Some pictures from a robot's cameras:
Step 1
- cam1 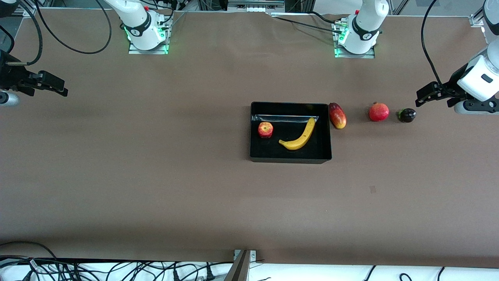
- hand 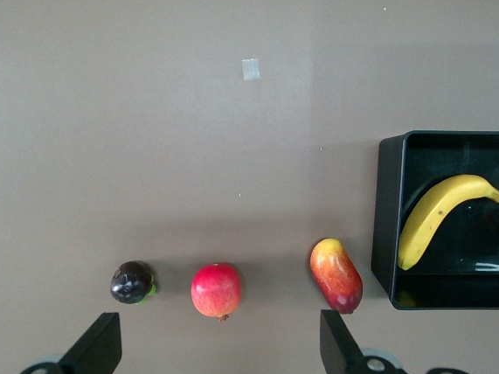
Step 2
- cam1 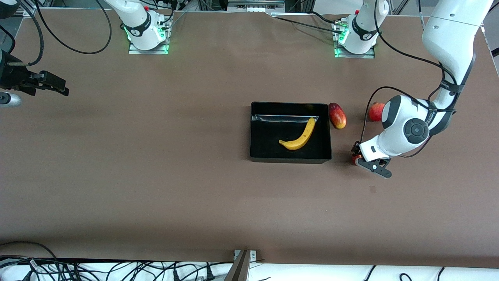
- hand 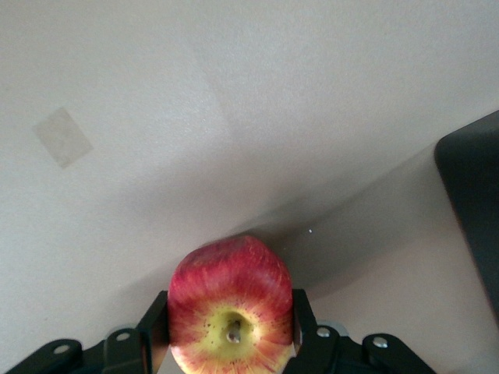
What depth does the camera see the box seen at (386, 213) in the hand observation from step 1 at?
49.3cm, roughly.
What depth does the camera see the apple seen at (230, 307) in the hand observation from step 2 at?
The apple seen at (230, 307) in the hand observation from step 2 sits about 13.0cm away.
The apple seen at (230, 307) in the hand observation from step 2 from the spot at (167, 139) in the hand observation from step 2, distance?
Somewhere around 10.4cm.
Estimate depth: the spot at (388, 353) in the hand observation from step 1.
It's 57.7cm away.
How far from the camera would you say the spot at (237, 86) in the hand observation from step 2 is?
Around 17.8cm.
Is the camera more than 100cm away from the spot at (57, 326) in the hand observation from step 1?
no
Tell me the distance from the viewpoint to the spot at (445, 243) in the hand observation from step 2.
About 19.9cm.
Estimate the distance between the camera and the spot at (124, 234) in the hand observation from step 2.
18.8cm.
